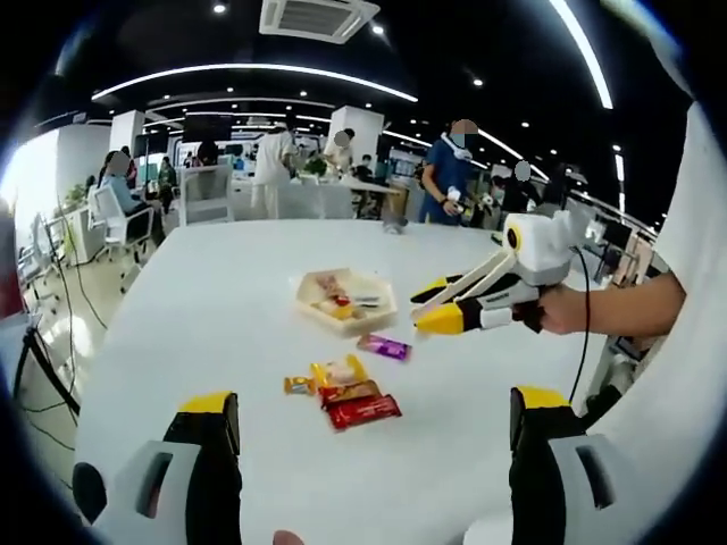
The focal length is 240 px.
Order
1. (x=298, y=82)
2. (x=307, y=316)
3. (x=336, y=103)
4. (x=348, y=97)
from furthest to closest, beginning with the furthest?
(x=336, y=103), (x=348, y=97), (x=298, y=82), (x=307, y=316)

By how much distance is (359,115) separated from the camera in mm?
4768

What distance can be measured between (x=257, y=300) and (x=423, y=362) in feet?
1.139

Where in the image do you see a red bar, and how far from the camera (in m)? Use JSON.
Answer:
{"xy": [364, 410], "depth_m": 0.273}

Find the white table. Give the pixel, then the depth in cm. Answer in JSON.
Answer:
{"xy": [183, 329], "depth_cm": 33.3}

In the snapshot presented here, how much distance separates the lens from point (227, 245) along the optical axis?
27.10 inches

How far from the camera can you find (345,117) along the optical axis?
15.419 ft

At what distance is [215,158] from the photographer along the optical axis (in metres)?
1.402

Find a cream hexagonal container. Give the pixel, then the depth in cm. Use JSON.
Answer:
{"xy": [344, 302], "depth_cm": 48.4}

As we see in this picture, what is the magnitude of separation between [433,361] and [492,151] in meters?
6.195

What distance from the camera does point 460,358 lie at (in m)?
0.404

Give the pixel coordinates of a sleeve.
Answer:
(692, 281)

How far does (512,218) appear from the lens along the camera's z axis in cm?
21.8

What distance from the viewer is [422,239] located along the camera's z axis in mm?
1084

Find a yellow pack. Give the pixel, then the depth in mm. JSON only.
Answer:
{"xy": [337, 369], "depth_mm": 325}

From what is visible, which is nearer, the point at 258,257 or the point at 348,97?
the point at 258,257

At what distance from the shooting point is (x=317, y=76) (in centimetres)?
331.9

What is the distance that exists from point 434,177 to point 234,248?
4.479 feet

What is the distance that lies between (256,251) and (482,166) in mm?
6003

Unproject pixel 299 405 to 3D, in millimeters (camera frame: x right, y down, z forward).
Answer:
(-91, 162, 273)

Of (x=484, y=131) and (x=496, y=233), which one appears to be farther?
(x=484, y=131)

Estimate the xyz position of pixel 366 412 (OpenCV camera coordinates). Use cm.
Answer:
(-0.4, 16.5, 27.1)
